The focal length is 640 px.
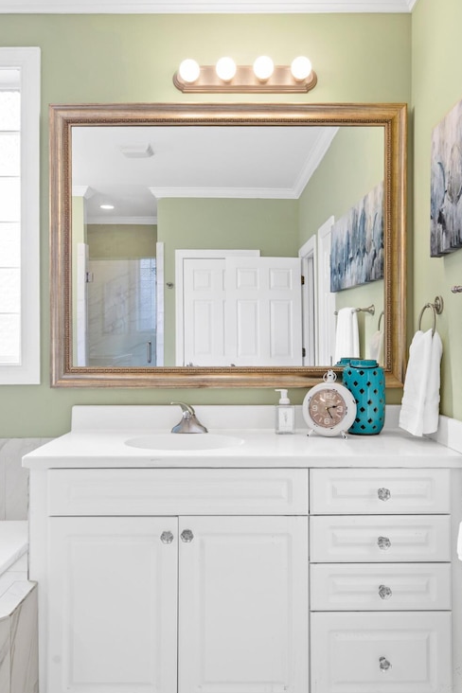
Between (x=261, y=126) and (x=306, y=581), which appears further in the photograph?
(x=261, y=126)

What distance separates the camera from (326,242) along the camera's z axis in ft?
7.90

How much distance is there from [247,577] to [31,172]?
167 centimetres

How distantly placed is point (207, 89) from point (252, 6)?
36 centimetres

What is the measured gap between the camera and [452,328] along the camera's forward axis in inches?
80.9

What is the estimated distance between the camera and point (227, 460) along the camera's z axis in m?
1.89

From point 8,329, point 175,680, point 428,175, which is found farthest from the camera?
point 8,329

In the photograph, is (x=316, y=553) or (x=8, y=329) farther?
(x=8, y=329)

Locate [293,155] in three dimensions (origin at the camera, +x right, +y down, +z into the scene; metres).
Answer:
(0.24, -0.73, 2.42)

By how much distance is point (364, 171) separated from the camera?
243 centimetres

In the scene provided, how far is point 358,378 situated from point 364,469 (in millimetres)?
487

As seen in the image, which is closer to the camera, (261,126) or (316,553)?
(316,553)

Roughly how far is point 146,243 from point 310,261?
623 mm

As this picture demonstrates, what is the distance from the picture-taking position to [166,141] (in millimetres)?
2431

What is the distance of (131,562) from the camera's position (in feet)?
6.20

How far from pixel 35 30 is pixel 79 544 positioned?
1911mm

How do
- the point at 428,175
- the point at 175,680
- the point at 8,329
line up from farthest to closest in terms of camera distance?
the point at 8,329 → the point at 428,175 → the point at 175,680

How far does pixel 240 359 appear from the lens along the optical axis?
243 cm

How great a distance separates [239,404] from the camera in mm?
2468

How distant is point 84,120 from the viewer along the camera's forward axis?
242cm

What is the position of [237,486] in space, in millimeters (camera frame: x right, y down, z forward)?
(18, 416, 1895)

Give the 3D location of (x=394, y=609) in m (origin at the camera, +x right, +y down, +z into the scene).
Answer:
(0.49, 0.78, 1.89)

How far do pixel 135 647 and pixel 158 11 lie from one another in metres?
2.23
